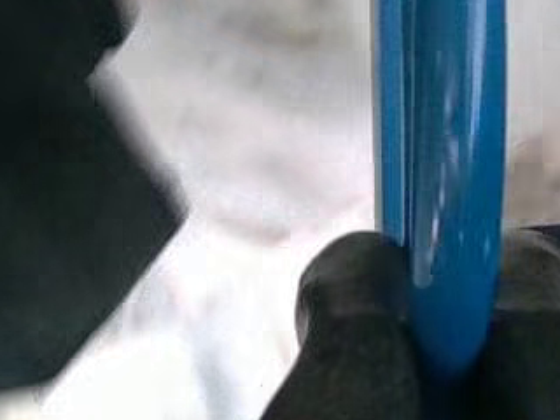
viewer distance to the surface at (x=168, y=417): 653 mm.
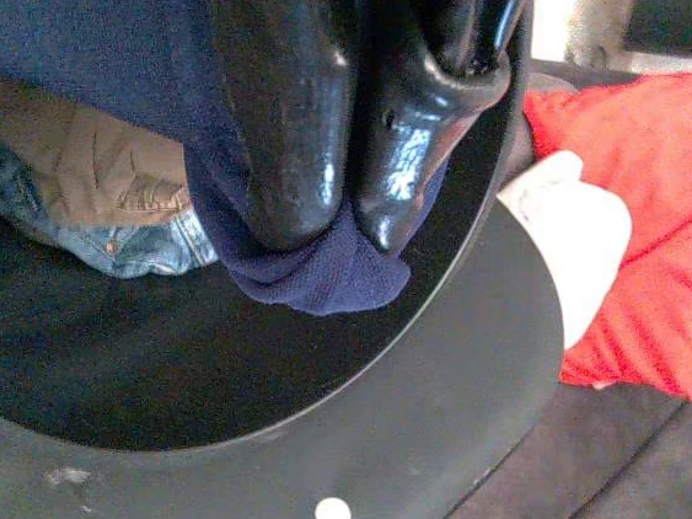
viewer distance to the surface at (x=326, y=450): 269 mm.
